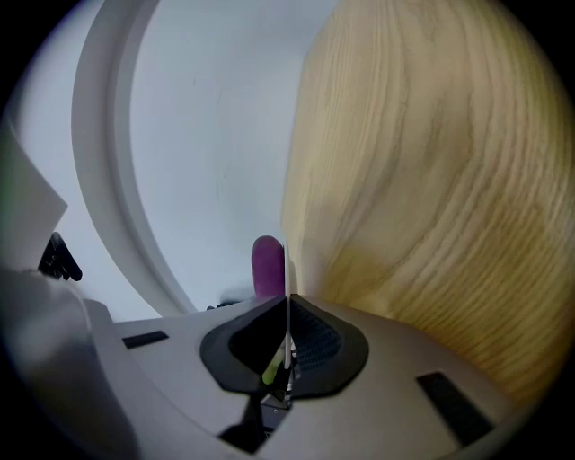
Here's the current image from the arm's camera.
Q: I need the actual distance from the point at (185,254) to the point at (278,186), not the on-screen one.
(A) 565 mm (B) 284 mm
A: A
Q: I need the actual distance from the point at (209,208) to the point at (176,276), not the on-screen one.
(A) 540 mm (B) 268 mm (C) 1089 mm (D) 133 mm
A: A
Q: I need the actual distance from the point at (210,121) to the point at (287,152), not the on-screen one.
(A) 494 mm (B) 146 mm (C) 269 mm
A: C
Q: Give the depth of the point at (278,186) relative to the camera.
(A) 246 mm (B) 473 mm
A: B
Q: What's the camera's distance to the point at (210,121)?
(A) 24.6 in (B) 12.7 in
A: B
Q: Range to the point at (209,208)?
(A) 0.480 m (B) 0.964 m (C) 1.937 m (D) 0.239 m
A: A
